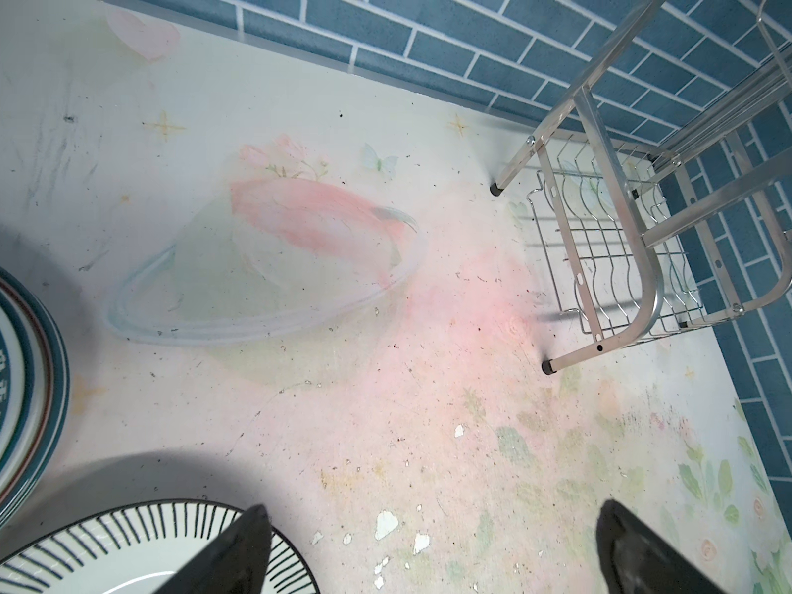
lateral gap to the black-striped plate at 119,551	Left: 19.1 centimetres
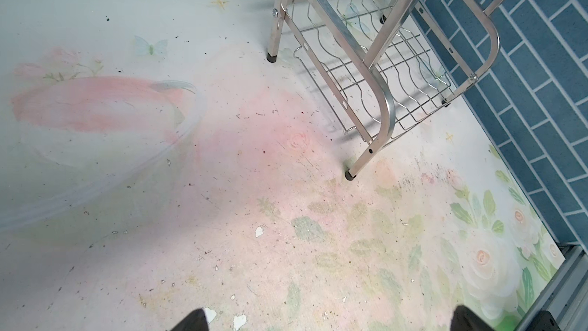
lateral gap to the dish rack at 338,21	Right: 1.0 centimetres
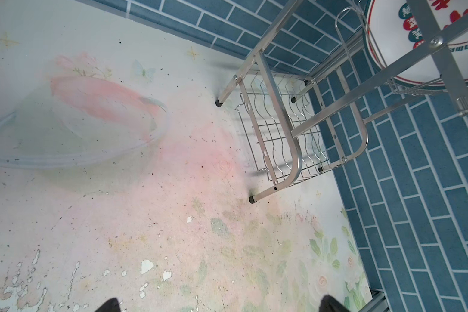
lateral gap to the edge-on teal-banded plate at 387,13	Right: 21.9 centimetres
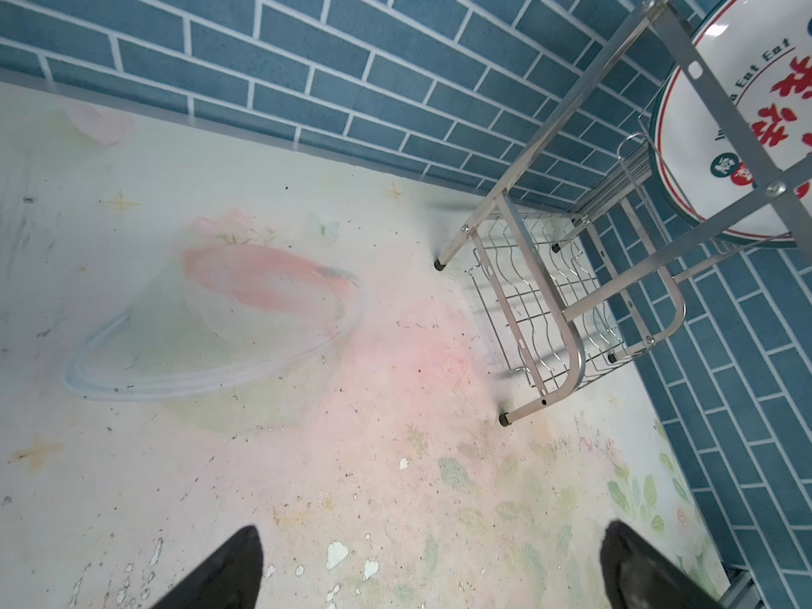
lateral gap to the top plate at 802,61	Right: 28.8 centimetres
